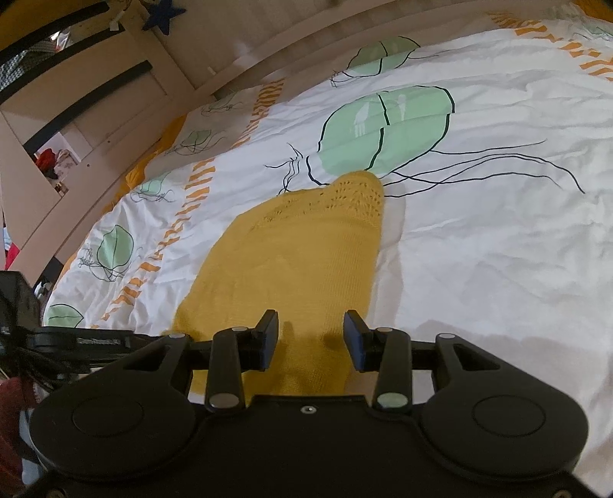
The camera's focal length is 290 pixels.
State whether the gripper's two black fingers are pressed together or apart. The two fingers are apart, with a gap between them.
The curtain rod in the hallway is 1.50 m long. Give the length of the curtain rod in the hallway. 1.50 m
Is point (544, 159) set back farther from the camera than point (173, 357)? Yep.
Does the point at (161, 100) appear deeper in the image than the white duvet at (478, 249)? Yep.
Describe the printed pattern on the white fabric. It has green rounded shapes with black lines, thin black branching lines and rows of orange dashes.
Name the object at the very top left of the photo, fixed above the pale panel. It is a dark blue star-shaped decoration.
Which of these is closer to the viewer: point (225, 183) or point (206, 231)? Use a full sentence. Between point (225, 183) and point (206, 231), the one closer to the camera is point (206, 231).
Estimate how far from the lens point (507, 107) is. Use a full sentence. In this image, the depth of point (507, 107) is roughly 24.4 centimetres.
